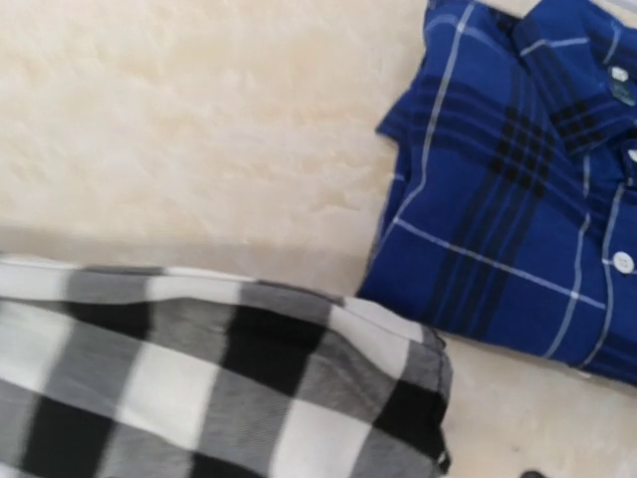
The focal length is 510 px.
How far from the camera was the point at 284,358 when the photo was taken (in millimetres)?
215

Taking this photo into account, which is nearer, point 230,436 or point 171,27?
point 230,436

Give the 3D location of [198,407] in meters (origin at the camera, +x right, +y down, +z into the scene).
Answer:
(-0.054, 0.079, 0.228)

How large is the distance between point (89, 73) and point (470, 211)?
0.773 feet

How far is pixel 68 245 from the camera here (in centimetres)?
24.9

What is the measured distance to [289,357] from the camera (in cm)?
21.5

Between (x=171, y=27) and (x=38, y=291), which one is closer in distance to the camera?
(x=38, y=291)

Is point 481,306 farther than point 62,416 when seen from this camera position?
Yes

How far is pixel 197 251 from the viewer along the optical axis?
258 mm

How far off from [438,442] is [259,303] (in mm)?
99

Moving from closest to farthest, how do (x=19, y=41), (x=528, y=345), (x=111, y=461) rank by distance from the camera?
(x=111, y=461) < (x=528, y=345) < (x=19, y=41)

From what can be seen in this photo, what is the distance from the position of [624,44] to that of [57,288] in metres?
0.370

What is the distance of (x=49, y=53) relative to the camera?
0.288 meters

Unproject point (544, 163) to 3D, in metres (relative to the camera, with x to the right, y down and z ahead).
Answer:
(0.124, -0.041, 0.257)

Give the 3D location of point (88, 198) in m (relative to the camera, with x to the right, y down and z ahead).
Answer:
(-0.121, -0.022, 0.260)

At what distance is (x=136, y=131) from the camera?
0.908 feet

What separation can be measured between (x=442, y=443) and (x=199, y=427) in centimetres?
11.0

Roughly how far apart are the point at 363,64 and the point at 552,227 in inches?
6.04

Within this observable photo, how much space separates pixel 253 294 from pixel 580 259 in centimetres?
17.3

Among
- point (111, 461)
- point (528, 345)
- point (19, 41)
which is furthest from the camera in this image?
point (19, 41)

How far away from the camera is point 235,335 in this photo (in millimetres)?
224

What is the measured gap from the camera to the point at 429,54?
0.265 meters

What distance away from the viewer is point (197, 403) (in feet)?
0.748
